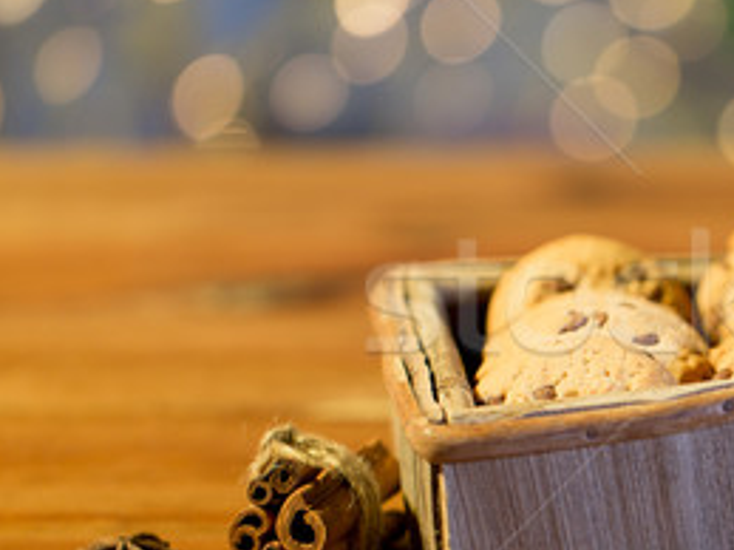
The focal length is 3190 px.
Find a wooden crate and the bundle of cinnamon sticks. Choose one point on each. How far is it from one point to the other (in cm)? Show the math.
Wooden crate: pixel (724, 455), depth ≈ 75.8 cm
Bundle of cinnamon sticks: pixel (315, 506), depth ≈ 78.7 cm
Offset across the image ≈ 10.2 cm
Depth offset = 78.7 - 75.8 = 2.9 cm
Distance = sqrt(offset across the image^2 + depth offset^2) = sqrt(10.2^2 + 2.9^2) = 10.6 cm
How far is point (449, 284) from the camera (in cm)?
85.3
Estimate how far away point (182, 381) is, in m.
0.979
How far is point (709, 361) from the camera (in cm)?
79.4
